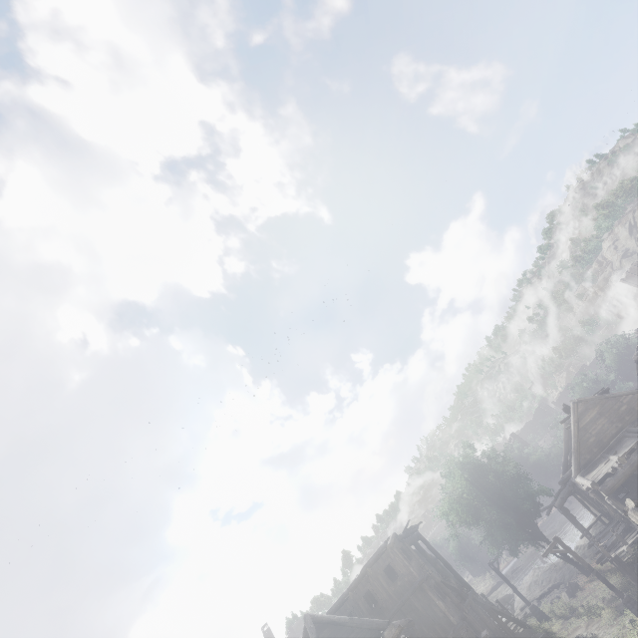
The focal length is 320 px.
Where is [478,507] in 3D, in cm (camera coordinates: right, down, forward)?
(1529, 1805, 3048)

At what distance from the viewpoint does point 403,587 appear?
21562 millimetres

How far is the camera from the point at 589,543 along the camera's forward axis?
2291cm

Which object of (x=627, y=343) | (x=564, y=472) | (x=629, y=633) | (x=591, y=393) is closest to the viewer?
(x=629, y=633)

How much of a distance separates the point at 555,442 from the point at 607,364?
17736 millimetres

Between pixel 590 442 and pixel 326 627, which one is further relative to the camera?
pixel 590 442

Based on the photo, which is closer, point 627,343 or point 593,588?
point 593,588

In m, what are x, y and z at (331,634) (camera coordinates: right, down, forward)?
(0.73, 18.37, 18.58)

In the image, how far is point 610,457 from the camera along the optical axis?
20078mm

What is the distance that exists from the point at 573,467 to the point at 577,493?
30.2ft

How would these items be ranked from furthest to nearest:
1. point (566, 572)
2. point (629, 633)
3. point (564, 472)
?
point (566, 572)
point (564, 472)
point (629, 633)

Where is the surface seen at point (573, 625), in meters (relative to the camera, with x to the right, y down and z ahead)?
(16.92, 20.36, 21.19)

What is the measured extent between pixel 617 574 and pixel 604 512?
4393 millimetres

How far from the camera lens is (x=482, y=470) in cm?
3059

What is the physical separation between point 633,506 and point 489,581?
215ft

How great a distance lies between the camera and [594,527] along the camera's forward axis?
32.5 meters

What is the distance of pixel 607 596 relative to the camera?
2175 centimetres

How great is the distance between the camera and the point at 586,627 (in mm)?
20203

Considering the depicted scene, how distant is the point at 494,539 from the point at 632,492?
1299 cm

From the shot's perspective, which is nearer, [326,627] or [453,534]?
[326,627]

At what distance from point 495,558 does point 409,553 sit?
10162 mm

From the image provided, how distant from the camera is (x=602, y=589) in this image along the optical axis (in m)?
23.0

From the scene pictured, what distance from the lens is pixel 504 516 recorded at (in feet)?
98.3
